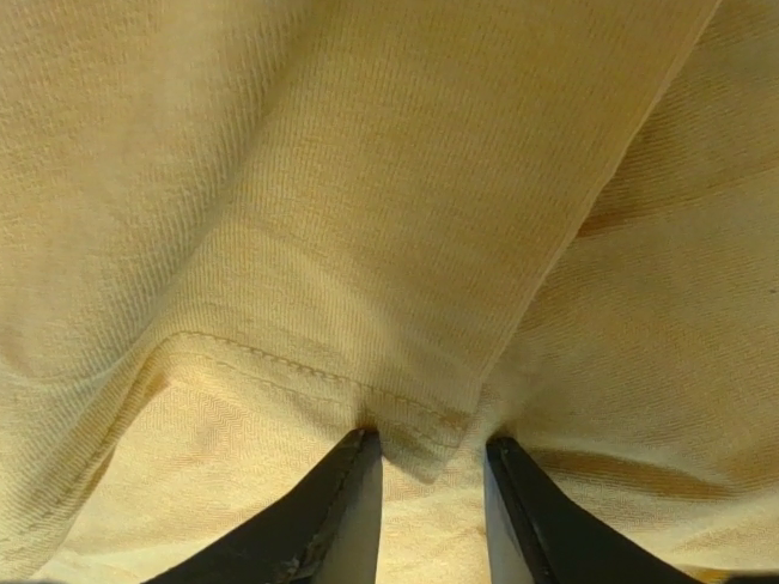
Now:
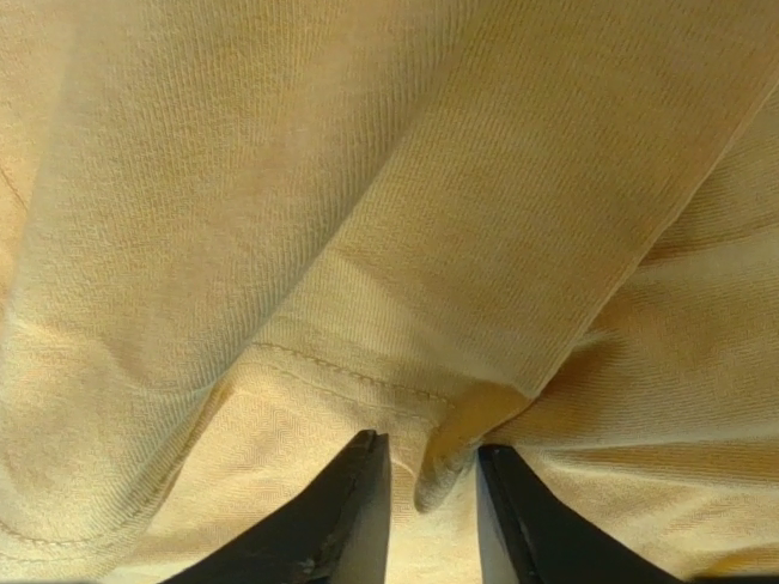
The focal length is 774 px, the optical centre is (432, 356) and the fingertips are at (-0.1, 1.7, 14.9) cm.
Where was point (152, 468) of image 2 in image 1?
[60, 466]
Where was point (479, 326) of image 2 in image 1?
[418, 304]
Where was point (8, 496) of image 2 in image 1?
out of view
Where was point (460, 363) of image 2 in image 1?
[405, 345]
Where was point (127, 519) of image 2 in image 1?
[36, 522]
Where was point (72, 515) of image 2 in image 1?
out of view
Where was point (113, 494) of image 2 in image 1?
[10, 495]
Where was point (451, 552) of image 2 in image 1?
[427, 553]
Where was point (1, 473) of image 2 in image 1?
out of view
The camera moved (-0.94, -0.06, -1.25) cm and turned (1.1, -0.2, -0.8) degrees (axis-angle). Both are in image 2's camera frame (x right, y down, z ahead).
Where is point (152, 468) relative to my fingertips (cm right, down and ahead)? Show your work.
Same point in image 1: (60, 466)
Lens distortion: small
With the camera's turn undone = (60, 466) rotated by (-1.1, 0.2, 0.8) degrees = (61, 476)
Shift in x = 61 − 152 = -91 px
Pixels from centre = 61 − 432 = -371 px
Depth = (focal length × move right − pixels from centre × move ahead) ÷ shift = (774 × (-0.94) − (-371) × (-1.25)) ÷ (-91) = (-727.56 − 463.75) ÷ (-91) = -1191.31 ÷ (-91) = 13.1 cm
Right of the camera = (x − centre x) × depth ÷ focal length = (152 − 432) × 13.1 ÷ 774 = -4.7 cm
Down from the camera = (y − centre y) × depth ÷ focal length = (468 − 356) × 13.1 ÷ 774 = 1.9 cm
From the fingertips = (right, down, depth) − fingertips = (-4.7, 1.9, 13.1) − (-0.1, 1.7, 14.9) = (-4.6, 0.2, -1.8) cm
Between the fingers? maybe
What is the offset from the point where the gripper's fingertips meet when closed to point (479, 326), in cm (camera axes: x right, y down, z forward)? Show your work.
Same point in image 1: (418, 304)
Lens distortion: small
With the camera's turn undone = (418, 304) rotated by (-1.1, 0.2, 0.8) degrees = (421, 319)
Shift in x = 421 − 479 = -58 px
Pixels from centre = 421 − 432 = -11 px
Depth = (focal length × move right − pixels from centre × move ahead) ÷ shift = (774 × (-0.94) − (-11) × (-1.25)) ÷ (-58) = (-727.56 − 13.75) ÷ (-58) = -741.31 ÷ (-58) = 12.8 cm
Right of the camera = (x − centre x) × depth ÷ focal length = (479 − 432) × 12.8 ÷ 774 = 0.8 cm
Down from the camera = (y − centre y) × depth ÷ focal length = (326 − 356) × 12.8 ÷ 774 = -0.5 cm
From the fingertips = (right, down, depth) − fingertips = (0.8, -0.5, 12.8) − (-0.1, 1.7, 14.9) = (0.9, -2.2, -2.1) cm
Between the fingers? no
